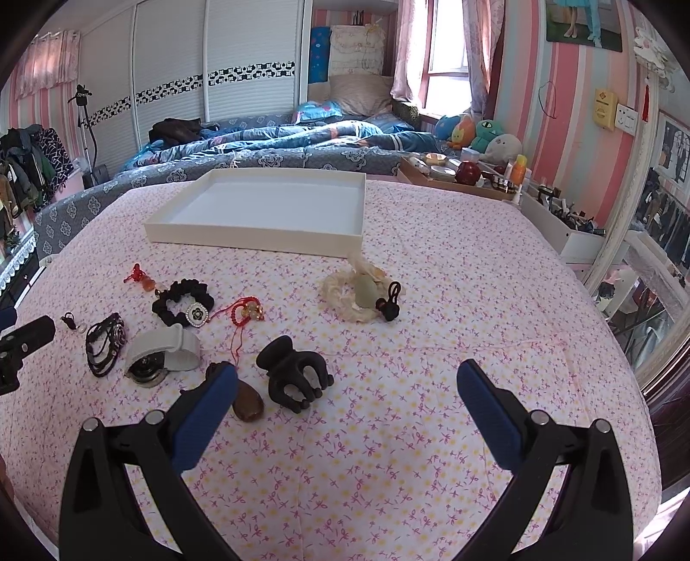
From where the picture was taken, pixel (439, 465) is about 14.8 centimeters away.
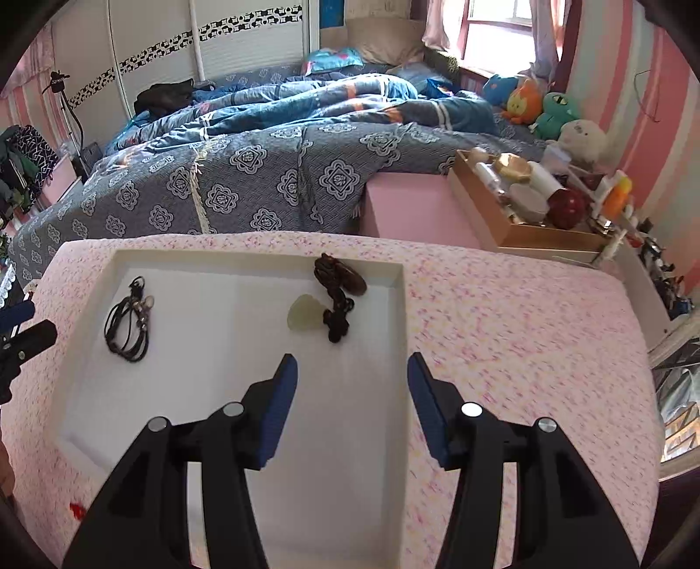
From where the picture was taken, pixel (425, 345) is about 21.7 centimeters away.
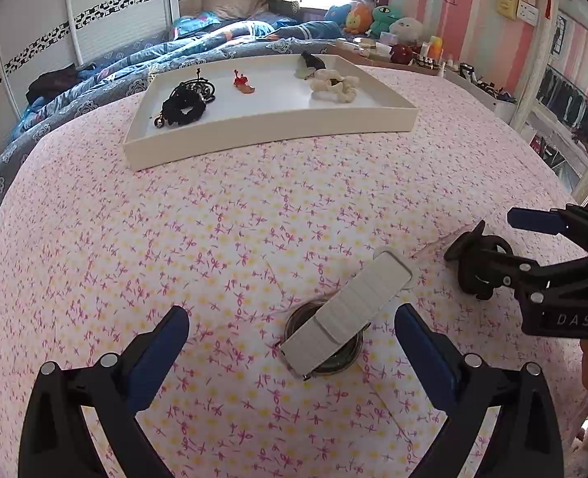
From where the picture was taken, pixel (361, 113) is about 23.8 centimeters away.
